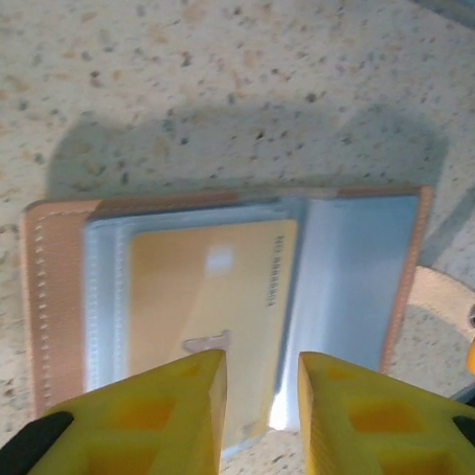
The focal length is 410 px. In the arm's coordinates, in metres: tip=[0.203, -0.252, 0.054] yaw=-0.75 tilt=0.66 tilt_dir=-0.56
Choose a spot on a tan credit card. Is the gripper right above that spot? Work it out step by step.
Tan credit card: at (204, 308)
Spot straight below the gripper: (193, 310)
Gap right in the image ≈ 0.004 m
Gap up in the image ≈ -0.001 m
Image right, in the arm's axes = (cos(yaw), sin(yaw)) = (cos(-0.75), sin(-0.75)) = (0.732, -0.682)
Image up, in the arm's axes = (-sin(yaw), cos(yaw)) = (0.682, 0.732)
Move = gap right × image right + gap up × image up = 0.004 × (0.732, -0.682) + (-0.001) × (0.682, 0.732) = (0.002, -0.003) m
New position = tip + move = (0.203, -0.252) + (0.002, -0.003) = (0.205, -0.255) m
Length of the move = √(0.002² + (-0.003)²) = 0.004 m
Lined up (within 0.02 m)? 0.004 < 0.02, so yes
